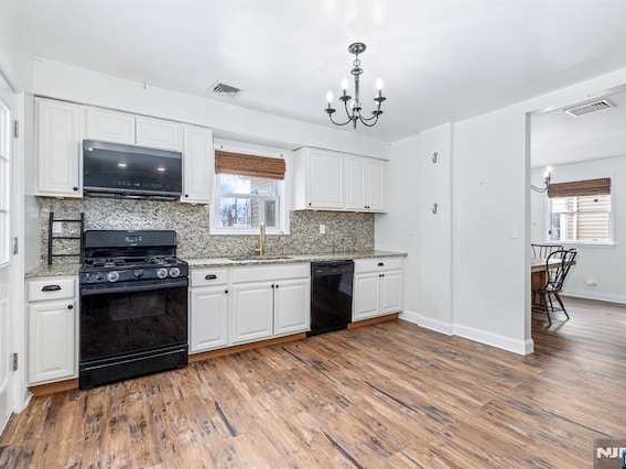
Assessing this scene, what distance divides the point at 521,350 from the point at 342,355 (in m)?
1.73

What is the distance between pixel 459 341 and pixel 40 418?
3624 millimetres

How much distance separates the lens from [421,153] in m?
4.26

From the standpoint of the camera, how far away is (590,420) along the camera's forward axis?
83.7 inches

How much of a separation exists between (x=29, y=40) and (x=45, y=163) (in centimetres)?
84

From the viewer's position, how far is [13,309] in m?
2.11

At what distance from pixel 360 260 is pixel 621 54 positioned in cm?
280

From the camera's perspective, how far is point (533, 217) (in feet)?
22.4

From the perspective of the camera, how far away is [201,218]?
3.55 metres

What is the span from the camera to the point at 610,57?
2.47 metres

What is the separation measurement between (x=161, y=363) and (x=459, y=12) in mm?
3239

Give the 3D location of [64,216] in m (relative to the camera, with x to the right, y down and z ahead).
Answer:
(-2.13, -0.16, 2.87)

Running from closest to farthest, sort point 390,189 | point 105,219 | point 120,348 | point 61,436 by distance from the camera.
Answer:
point 61,436
point 120,348
point 105,219
point 390,189

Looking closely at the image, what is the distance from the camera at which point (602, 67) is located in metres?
2.61

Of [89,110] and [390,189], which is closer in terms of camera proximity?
[89,110]

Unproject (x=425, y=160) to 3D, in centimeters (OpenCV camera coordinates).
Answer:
(140, -92, 419)

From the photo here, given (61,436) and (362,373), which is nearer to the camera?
(61,436)

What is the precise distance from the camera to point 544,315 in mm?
4760

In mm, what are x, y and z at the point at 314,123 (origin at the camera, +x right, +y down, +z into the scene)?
(19, -1309, 3983)

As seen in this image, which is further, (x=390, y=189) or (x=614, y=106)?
(x=390, y=189)

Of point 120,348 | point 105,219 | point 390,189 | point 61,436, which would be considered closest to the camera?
point 61,436

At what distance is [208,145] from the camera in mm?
3267

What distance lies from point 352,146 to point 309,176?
78cm
